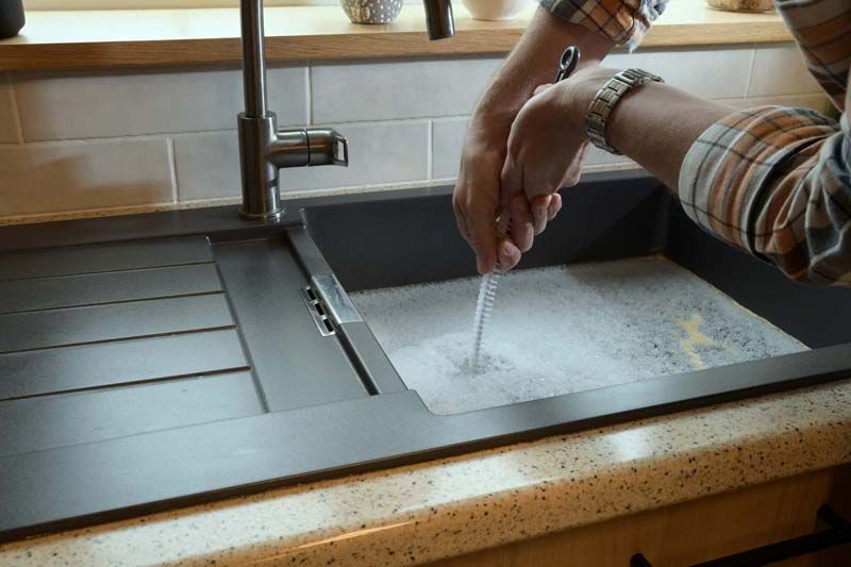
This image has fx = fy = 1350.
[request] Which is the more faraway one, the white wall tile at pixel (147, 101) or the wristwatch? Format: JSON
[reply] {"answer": "white wall tile"}
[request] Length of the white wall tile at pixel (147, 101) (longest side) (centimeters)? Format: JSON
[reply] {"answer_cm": 26.5}
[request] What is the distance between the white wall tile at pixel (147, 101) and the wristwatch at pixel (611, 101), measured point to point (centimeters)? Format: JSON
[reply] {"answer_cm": 48.5}
